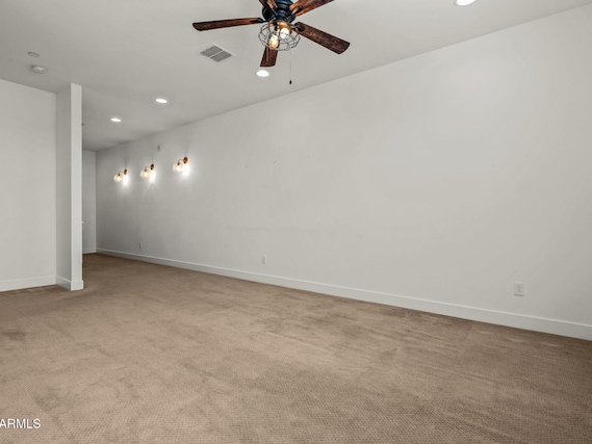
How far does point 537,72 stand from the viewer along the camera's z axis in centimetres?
293

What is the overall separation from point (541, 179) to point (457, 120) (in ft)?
3.31

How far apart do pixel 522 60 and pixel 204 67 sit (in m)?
3.55

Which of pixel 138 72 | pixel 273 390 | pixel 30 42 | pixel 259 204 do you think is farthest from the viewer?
pixel 259 204

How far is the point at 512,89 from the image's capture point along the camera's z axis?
304 cm

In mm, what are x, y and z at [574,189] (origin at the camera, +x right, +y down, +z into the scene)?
(2532, -293, 2781)

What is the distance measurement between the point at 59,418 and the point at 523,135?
415 centimetres

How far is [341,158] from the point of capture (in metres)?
4.20

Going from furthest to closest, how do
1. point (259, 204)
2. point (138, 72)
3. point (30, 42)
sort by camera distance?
point (259, 204) → point (138, 72) → point (30, 42)

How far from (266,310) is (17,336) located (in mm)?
2278

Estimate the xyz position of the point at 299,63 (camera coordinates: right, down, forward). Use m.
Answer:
(0.04, -1.97, 3.85)

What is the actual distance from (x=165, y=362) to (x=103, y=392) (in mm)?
453

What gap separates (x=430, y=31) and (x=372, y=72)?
90cm

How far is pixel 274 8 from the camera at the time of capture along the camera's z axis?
2.33m

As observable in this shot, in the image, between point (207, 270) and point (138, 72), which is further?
point (207, 270)

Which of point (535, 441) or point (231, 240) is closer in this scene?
point (535, 441)

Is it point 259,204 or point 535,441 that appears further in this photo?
point 259,204

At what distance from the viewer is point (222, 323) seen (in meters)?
3.09

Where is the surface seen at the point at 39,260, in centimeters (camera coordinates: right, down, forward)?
(-391, 59, 474)

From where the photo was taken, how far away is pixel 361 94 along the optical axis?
13.3ft

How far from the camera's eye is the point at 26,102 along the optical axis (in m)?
4.62

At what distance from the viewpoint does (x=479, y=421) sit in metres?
1.63

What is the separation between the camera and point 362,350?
250cm
